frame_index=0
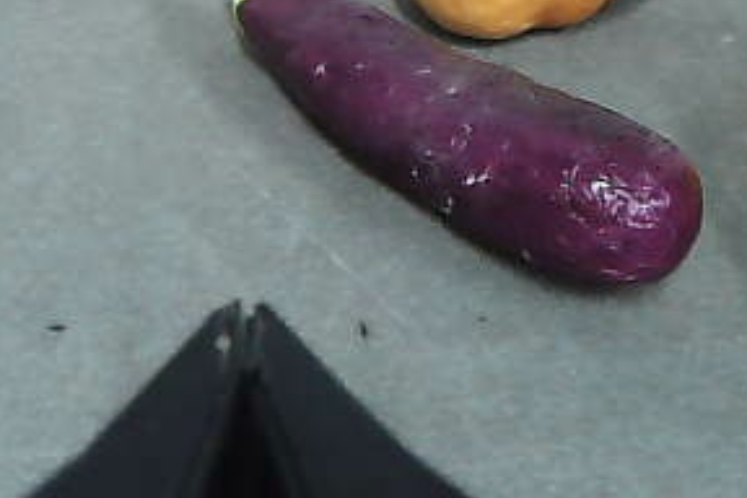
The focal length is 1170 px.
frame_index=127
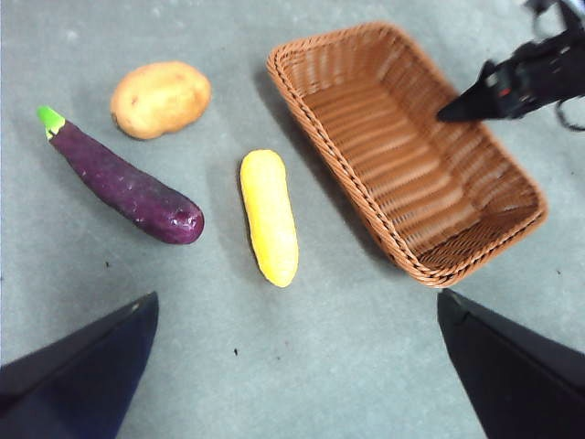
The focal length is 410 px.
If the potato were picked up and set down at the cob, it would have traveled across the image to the right.
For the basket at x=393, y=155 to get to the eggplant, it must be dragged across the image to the left.
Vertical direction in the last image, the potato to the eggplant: down.
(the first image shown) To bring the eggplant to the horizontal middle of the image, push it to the left.
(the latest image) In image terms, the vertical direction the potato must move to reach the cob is down.
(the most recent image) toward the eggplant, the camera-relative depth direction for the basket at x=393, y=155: closer
